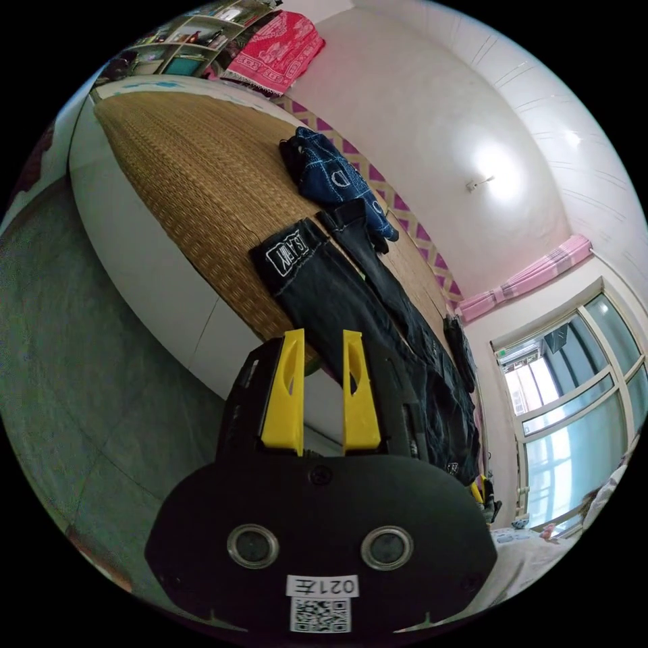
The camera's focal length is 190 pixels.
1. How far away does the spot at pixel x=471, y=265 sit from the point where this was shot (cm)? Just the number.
198.6
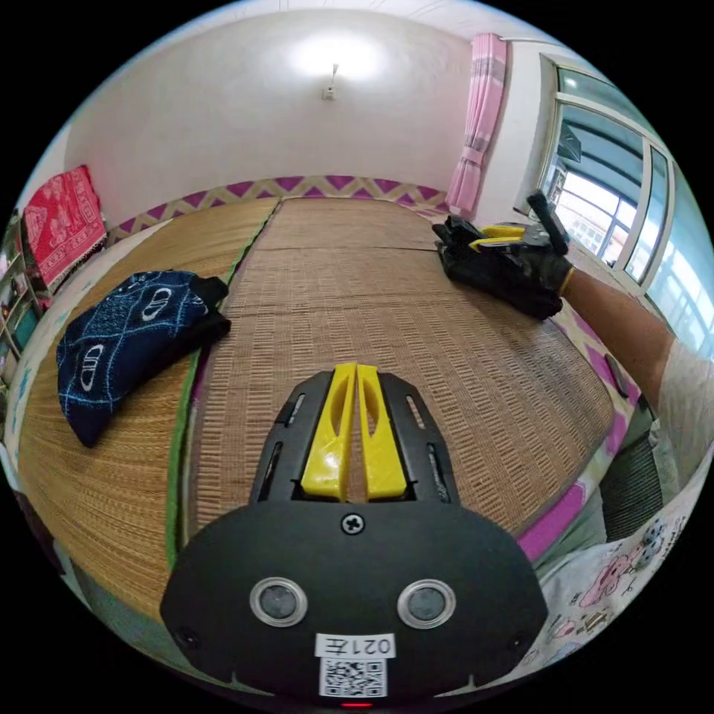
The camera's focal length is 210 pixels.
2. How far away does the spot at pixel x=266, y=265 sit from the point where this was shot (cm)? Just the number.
54.5
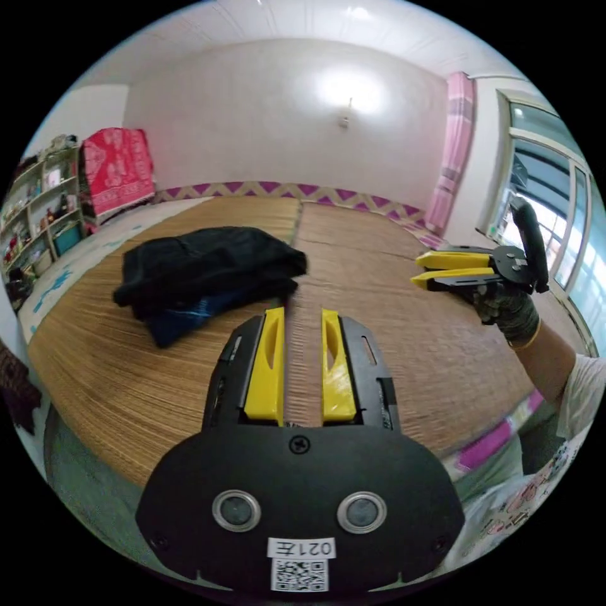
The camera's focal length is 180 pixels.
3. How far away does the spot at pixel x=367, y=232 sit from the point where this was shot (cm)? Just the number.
113.3
